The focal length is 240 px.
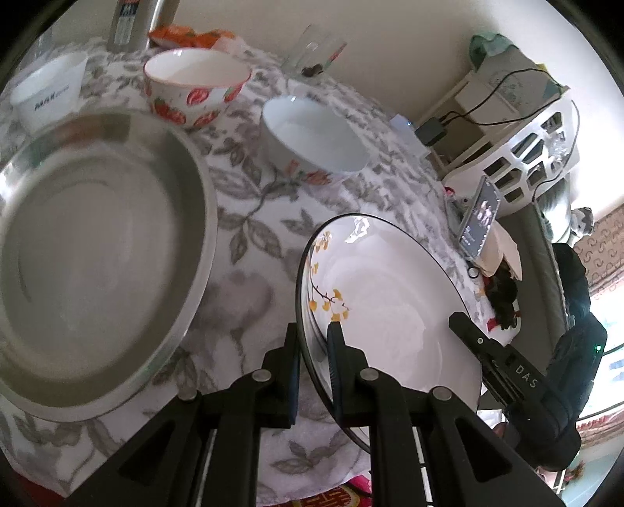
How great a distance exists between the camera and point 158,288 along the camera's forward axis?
132 mm

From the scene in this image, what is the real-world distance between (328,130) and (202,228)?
18.8cm

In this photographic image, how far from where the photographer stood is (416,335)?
0.186m

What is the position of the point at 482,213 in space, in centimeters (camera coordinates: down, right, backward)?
(-10.5, 32.7, -36.3)

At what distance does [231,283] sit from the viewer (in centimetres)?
16.4

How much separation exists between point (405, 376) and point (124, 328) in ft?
0.666

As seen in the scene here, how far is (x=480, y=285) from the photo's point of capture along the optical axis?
0.397m

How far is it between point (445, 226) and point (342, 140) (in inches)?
10.38

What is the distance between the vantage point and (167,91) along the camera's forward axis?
13.2 centimetres

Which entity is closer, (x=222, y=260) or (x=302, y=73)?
(x=222, y=260)

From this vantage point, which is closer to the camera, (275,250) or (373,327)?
(373,327)

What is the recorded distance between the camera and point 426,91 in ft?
1.613

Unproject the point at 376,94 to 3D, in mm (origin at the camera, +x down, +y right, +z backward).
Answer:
(-480, 181, -514)

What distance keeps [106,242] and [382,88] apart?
692 mm

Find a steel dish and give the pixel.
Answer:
[97, 249]

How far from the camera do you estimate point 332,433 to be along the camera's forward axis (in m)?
0.154

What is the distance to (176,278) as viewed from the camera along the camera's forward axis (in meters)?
0.134

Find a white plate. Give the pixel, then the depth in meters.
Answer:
(390, 296), 0.184 meters
